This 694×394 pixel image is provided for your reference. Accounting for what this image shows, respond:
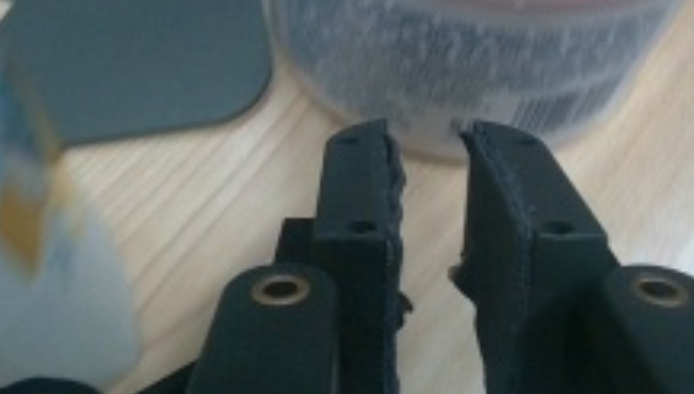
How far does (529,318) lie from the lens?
78 mm

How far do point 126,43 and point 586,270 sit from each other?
12.3 cm

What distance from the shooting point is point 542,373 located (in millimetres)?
80

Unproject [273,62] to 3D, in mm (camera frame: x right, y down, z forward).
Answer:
(-17, -32, 162)

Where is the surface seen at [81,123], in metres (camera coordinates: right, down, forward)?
(-0.057, -0.016, 0.150)

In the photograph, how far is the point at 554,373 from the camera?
0.080 metres

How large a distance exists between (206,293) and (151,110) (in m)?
0.044

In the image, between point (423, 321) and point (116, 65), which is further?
point (116, 65)

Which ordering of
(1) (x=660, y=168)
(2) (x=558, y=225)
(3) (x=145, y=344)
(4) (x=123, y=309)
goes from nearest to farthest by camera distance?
1. (2) (x=558, y=225)
2. (4) (x=123, y=309)
3. (3) (x=145, y=344)
4. (1) (x=660, y=168)

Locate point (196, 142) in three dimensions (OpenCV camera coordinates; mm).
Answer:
(-32, -12, 150)

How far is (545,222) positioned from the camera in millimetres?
77

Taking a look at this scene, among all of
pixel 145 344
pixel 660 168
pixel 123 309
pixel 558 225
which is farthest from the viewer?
pixel 660 168

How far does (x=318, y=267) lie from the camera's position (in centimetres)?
7.8

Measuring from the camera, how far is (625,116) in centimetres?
15.9

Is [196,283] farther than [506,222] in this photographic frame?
Yes

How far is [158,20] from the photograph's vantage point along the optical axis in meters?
0.164

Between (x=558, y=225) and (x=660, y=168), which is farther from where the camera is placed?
(x=660, y=168)

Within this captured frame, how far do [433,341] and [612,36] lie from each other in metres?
0.064

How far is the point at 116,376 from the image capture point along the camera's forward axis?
0.104 meters

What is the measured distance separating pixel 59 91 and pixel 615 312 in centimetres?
12.9

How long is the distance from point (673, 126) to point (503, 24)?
0.070 meters

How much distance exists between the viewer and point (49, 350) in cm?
8.8
